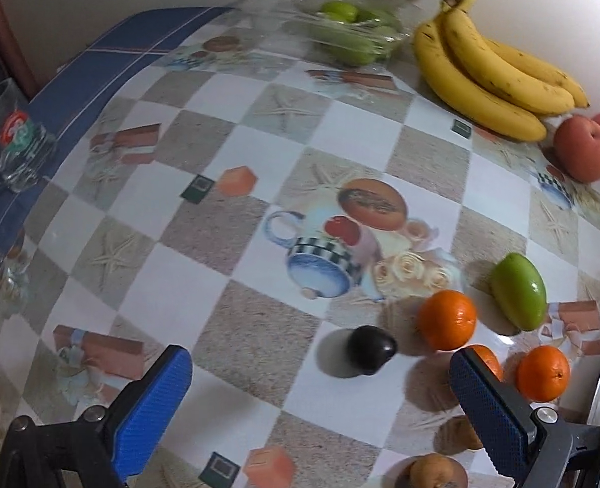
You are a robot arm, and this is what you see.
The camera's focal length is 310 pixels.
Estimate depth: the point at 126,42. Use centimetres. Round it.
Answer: 37 cm
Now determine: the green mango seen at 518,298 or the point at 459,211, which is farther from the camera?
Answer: the point at 459,211
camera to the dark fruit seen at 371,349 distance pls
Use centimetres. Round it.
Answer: 16 cm
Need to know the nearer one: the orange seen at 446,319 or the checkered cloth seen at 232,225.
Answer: the orange
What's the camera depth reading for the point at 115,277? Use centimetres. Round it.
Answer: 20 cm
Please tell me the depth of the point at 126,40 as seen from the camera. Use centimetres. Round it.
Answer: 37 cm
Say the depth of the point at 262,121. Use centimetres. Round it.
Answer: 26 cm
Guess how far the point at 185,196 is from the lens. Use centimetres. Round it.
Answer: 23 cm
